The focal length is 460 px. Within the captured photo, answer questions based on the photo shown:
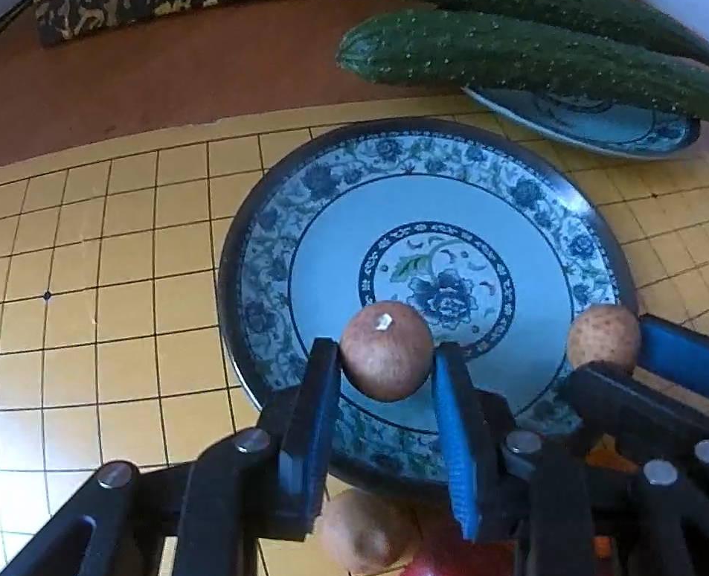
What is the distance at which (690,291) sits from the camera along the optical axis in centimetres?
17.2

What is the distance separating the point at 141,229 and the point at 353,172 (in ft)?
0.293

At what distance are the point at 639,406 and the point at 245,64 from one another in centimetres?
24.3

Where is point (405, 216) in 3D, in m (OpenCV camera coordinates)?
(0.020, -0.027, 0.174)

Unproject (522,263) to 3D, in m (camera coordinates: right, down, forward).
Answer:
(0.065, -0.009, 0.168)

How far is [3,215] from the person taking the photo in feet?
0.544

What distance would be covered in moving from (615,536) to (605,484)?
0.011m

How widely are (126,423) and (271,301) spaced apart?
6.6 cm

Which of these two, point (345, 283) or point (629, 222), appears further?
point (629, 222)

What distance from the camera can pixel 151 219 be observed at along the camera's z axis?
17.1 centimetres

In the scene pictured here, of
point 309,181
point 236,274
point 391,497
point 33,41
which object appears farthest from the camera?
point 33,41

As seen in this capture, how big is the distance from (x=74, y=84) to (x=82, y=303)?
15.5cm

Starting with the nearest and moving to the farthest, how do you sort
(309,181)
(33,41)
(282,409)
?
(282,409), (309,181), (33,41)

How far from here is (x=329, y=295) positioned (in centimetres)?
15.6

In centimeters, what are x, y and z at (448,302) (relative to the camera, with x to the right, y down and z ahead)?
(3.3, 0.5, 15.8)

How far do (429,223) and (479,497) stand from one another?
0.119 meters

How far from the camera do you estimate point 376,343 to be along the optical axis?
4.49 inches

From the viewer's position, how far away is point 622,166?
20.6 cm

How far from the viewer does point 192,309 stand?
15.5 centimetres

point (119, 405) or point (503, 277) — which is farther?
point (503, 277)

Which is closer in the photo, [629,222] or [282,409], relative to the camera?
[282,409]

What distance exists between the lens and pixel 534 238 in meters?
0.173

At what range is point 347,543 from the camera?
105mm
